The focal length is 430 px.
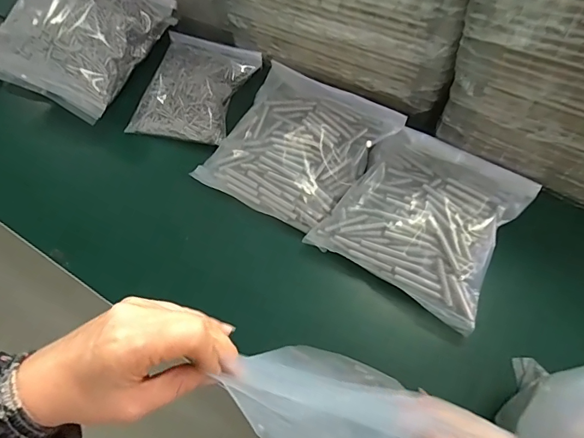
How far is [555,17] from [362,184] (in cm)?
22.8

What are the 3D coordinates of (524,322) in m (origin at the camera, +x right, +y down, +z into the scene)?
(0.344, 0.153, 0.635)

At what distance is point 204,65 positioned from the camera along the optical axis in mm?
577

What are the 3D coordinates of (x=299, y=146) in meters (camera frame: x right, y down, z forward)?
(0.009, -0.085, 0.503)

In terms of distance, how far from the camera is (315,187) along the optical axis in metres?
0.49

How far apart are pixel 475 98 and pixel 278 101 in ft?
0.76

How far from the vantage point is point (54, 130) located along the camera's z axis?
0.60 meters

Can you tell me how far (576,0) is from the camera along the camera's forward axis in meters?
0.31

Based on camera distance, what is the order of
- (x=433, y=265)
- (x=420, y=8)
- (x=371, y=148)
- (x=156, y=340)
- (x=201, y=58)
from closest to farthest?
(x=156, y=340) → (x=420, y=8) → (x=433, y=265) → (x=371, y=148) → (x=201, y=58)

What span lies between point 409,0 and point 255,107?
21.9cm

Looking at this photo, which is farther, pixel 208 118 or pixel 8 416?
pixel 208 118

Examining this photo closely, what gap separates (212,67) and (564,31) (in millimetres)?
405

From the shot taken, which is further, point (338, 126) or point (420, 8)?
point (338, 126)

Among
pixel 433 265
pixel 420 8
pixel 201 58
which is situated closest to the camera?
pixel 420 8

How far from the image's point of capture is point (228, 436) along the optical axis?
3.630 feet

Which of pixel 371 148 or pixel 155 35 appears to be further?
pixel 155 35

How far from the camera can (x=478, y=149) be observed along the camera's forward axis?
49.4cm

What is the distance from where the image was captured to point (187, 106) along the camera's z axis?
55.5 cm

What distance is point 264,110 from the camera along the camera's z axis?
0.53 metres

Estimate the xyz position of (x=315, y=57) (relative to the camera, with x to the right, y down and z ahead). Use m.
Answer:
(0.029, -0.199, 0.528)

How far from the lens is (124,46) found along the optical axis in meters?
0.56

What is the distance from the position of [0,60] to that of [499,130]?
619 millimetres

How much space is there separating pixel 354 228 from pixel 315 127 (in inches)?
5.19
